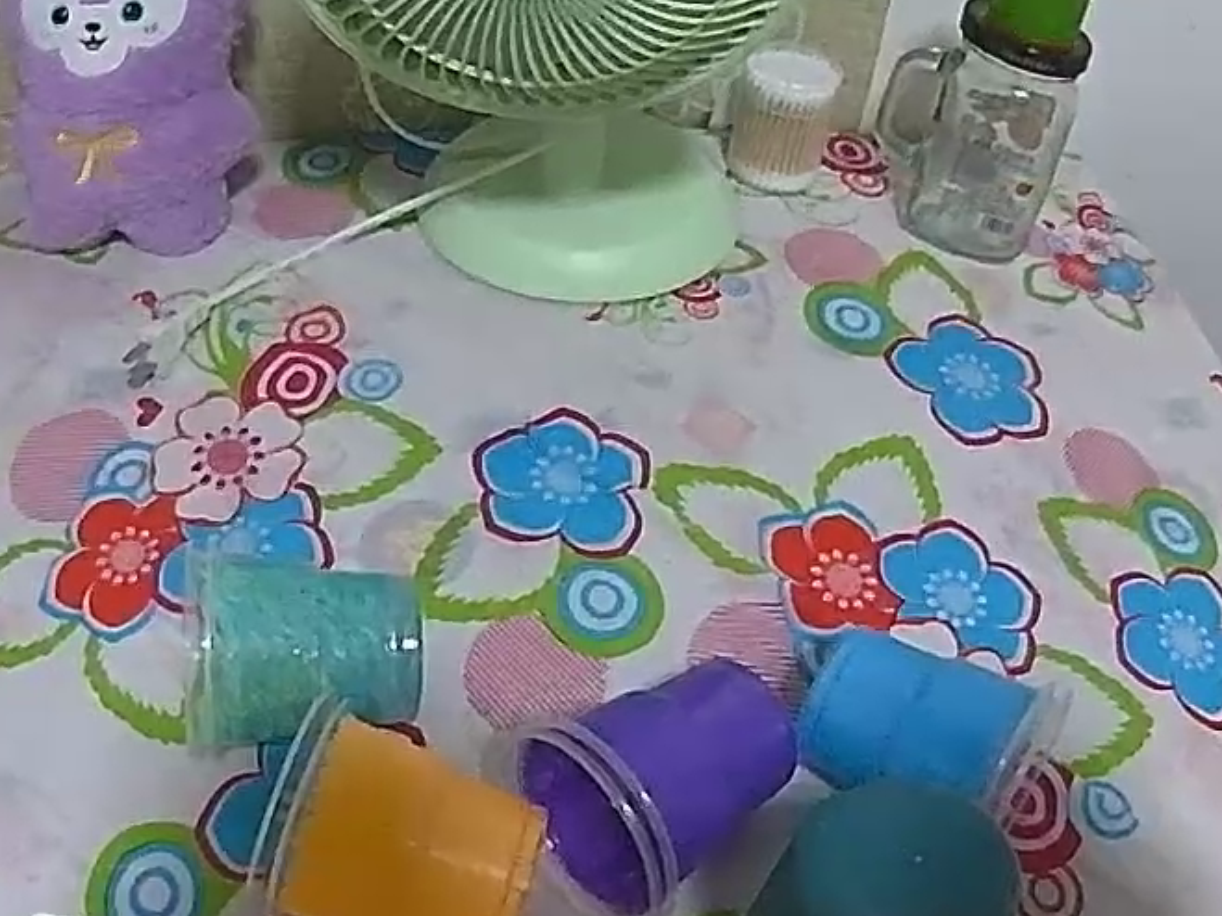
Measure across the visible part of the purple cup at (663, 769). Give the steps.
True size ≈ 5.8 cm
Edge pixels: (627, 694), (707, 859)
Size in the image = √((707 - 627)² + (859 - 694)²) = 183 px
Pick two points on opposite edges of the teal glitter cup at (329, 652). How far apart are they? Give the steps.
True size ≈ 7.7 cm
Edge pixels: (198, 651), (424, 654)
Size in the image = √((424 - 198)² + (654 - 651)²) = 226 px
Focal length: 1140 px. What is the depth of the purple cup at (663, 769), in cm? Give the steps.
Depth = focal length · true size / size in the image = 1140 · 5.8 / 183 = 36.1 cm
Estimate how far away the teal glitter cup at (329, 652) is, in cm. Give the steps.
Depth = focal length · true size / size in the image = 1140 · 7.7 / 226 = 38.8 cm
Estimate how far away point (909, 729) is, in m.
0.369
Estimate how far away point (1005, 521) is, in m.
0.498
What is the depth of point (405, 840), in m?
0.330
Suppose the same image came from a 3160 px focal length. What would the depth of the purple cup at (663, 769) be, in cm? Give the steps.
Depth = focal length · true size / size in the image = 3160 · 5.8 / 183 = 100.2 cm
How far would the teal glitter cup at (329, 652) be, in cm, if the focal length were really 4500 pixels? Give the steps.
Depth = focal length · true size / size in the image = 4500 · 7.7 / 226 = 153.3 cm
